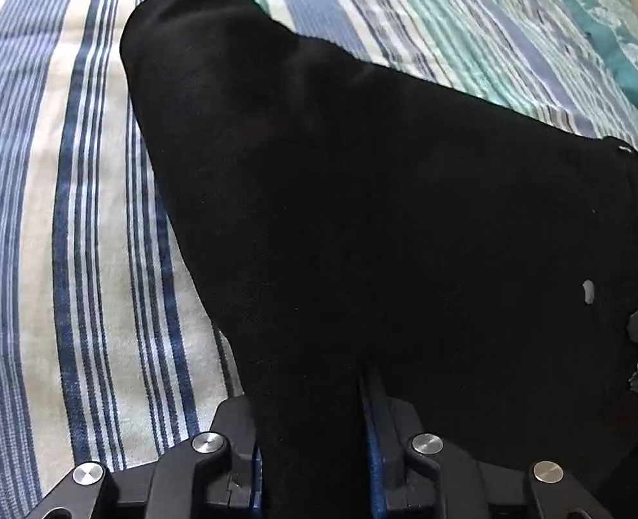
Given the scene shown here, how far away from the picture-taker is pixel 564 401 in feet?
0.487

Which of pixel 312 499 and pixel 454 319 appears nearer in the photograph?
pixel 312 499

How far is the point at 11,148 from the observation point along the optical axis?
0.140 meters

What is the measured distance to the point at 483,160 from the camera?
16.4 centimetres

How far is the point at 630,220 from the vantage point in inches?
7.27

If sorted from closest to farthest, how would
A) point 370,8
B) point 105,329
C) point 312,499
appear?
point 312,499 < point 105,329 < point 370,8

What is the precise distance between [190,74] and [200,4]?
4.9 centimetres

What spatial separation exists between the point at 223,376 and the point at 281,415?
5.3 centimetres

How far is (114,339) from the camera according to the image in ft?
0.425

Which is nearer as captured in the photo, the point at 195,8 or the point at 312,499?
the point at 312,499

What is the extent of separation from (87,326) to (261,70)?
4.46 inches

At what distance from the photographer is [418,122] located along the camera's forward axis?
16.1 cm

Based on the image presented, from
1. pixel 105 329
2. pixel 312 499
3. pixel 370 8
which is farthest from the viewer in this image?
pixel 370 8

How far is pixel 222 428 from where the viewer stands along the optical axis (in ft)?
0.283

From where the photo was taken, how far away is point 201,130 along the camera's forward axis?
118 mm

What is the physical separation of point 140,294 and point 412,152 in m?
0.121

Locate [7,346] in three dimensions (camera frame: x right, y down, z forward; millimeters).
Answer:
(-115, 32, 112)

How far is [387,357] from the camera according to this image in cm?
12.8

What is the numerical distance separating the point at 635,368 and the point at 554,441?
0.253 feet

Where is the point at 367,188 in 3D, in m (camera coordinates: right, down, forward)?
(0.017, -0.026, 0.142)

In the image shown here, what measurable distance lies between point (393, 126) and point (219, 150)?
76mm

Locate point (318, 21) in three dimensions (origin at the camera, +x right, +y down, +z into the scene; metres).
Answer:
(0.000, -0.174, 0.256)

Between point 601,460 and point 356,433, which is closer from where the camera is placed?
point 356,433
